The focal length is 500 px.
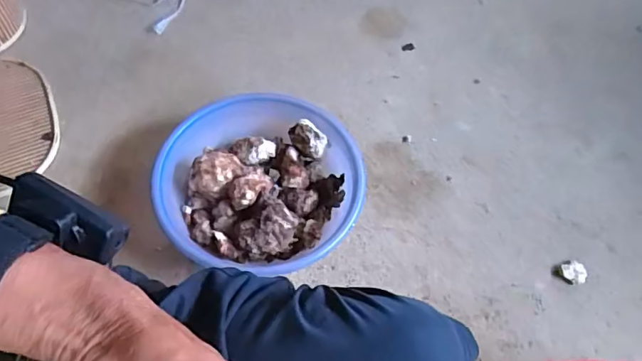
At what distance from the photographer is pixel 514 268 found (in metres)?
0.782

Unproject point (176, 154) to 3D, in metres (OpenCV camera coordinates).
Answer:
(-0.225, -0.041, 0.778)

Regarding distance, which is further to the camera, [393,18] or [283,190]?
[393,18]

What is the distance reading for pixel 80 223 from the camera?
298 mm

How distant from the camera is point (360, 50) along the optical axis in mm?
994

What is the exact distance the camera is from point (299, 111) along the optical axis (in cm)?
82.2

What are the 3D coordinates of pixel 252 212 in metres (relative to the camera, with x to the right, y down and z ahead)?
(-0.101, 0.046, 0.730)

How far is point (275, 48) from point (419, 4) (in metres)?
0.322

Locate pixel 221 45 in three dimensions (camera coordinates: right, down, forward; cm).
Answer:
(-19.6, -26.8, 98.3)

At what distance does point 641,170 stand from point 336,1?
0.671 metres

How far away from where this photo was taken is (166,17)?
39.93 inches

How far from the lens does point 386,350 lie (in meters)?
0.290

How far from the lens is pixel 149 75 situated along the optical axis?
934 mm

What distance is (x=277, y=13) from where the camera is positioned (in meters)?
1.034

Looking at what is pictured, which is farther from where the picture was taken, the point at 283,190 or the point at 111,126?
the point at 111,126

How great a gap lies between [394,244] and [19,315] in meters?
0.609

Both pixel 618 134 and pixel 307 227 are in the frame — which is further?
pixel 618 134

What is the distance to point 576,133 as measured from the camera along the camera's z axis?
913 mm

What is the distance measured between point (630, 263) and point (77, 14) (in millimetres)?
1129

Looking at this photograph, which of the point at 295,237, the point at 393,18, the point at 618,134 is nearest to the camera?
the point at 295,237

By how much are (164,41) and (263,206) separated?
1.504 feet

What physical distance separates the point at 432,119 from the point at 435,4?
284 mm

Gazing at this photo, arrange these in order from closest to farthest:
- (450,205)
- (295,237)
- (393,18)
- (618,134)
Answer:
(295,237) < (450,205) < (618,134) < (393,18)
